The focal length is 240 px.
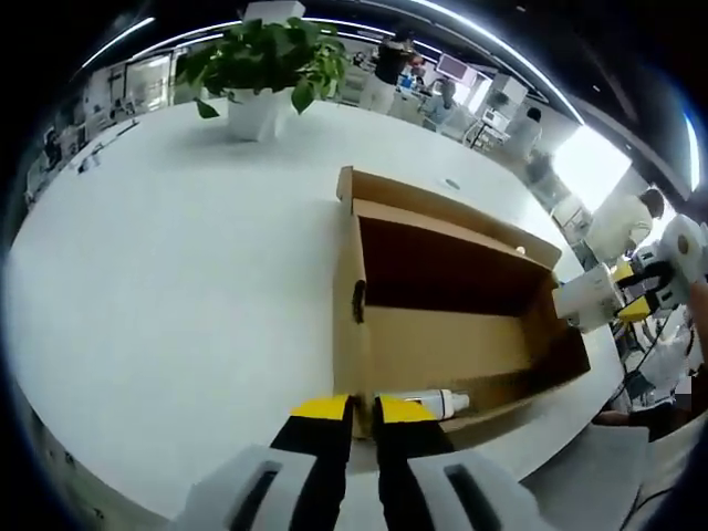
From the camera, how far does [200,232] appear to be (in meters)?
0.228

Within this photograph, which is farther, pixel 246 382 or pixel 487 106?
pixel 487 106

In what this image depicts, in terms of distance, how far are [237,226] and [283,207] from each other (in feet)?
0.230

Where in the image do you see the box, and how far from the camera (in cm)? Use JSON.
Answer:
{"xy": [443, 332], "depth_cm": 24.6}

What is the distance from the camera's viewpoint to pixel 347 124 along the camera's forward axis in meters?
0.576

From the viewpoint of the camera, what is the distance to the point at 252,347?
0.182 meters

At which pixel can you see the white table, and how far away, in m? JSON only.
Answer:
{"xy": [166, 277], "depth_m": 0.184}

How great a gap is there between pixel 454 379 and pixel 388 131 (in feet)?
2.419

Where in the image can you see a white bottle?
[426, 405]

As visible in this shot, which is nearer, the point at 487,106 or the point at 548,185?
the point at 548,185

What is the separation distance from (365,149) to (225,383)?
1.735 ft

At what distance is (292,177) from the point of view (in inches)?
13.18

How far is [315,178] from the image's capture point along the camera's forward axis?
34.9cm

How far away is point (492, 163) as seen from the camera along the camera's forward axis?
90.8 centimetres

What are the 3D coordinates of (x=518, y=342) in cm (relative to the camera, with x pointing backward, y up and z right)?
(-27.4, -7.8, 21.8)

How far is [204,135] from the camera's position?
368mm

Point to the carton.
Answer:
(584, 299)

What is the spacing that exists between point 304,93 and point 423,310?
0.388 metres

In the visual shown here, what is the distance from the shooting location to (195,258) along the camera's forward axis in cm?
20.8

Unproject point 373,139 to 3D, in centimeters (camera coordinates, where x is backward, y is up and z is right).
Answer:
(-53.8, 39.7, 2.2)

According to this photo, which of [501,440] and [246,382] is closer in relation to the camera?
[246,382]
